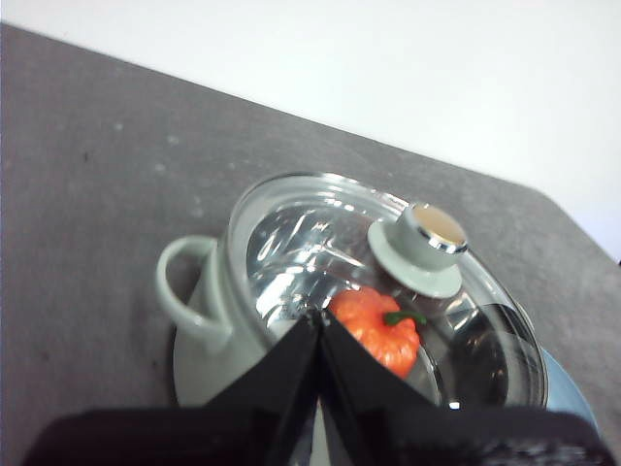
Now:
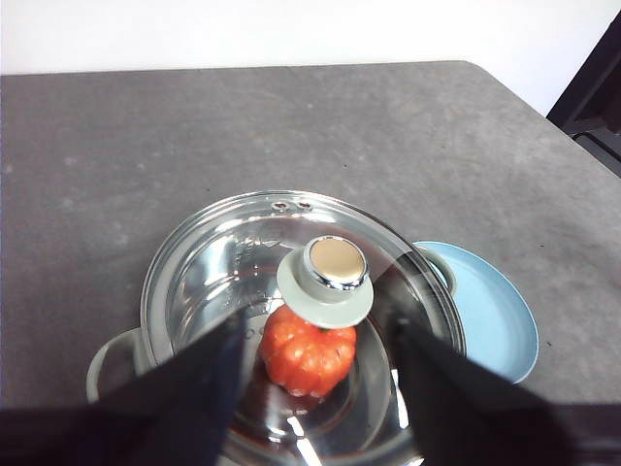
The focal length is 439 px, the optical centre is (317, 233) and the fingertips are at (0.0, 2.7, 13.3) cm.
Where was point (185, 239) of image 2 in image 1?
[278, 193]
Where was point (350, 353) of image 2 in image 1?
[412, 357]
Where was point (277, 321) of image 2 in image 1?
[342, 299]
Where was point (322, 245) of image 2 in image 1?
[425, 211]
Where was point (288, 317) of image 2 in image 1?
[354, 298]
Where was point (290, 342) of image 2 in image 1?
[353, 320]
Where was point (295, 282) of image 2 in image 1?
[387, 244]
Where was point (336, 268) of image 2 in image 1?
[436, 229]
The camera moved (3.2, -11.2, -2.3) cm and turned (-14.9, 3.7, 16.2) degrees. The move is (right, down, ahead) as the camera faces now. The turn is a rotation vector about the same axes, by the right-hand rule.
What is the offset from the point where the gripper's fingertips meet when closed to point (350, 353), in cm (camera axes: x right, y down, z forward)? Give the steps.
Same point in image 1: (412, 357)
Lens distortion: small
Corrected for the turn = (412, 357) rotated by (14.9, -3.7, -16.2) degrees = (394, 214)
Disparity in y = 214 - 353 = -139 px
Pixels from centre = 214 - 233 = -19 px
Depth = (focal length × move down - pixels from centre × move ahead) / disparity = (439 × (-11.2) - (-19) × (-2.3)) / (-139) = (-4916.8 - 43.7) / (-139) = -4960.5 / (-139) = 35.7 cm
Right of the camera = (x - centre x) × depth / focal length = (350 - 317) × 35.7 / 439 = 2.7 cm
Down from the camera = (y - centre y) × depth / focal length = (353 - 233) × 35.7 / 439 = 9.8 cm
Offset = (right, down, depth) - fingertips = (2.7, 9.8, 35.7) - (0.0, 2.7, 13.3) = (2.7, 7.1, 22.4) cm
Between the fingers? no
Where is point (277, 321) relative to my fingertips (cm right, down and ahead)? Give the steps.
Same point in image 1: (342, 299)
Lens distortion: small
Corrected for the turn = (342, 299) rotated by (14.9, -3.7, -16.2) degrees = (315, 180)
Disparity in y = 180 - 321 = -141 px
Pixels from centre = 180 - 233 = -53 px
Depth = (focal length × move down - pixels from centre × move ahead) / disparity = (439 × (-11.2) - (-53) × (-2.3)) / (-141) = (-4916.8 - 121.9) / (-141) = -5038.7 / (-141) = 35.7 cm
Right of the camera = (x - centre x) × depth / focal length = (277 - 317) × 35.7 / 439 = -3.3 cm
Down from the camera = (y - centre y) × depth / focal length = (321 - 233) × 35.7 / 439 = 7.2 cm
Offset = (right, down, depth) - fingertips = (-3.3, 7.2, 35.7) - (0.0, 2.7, 13.3) = (-3.3, 4.5, 22.4) cm
Between the fingers? no
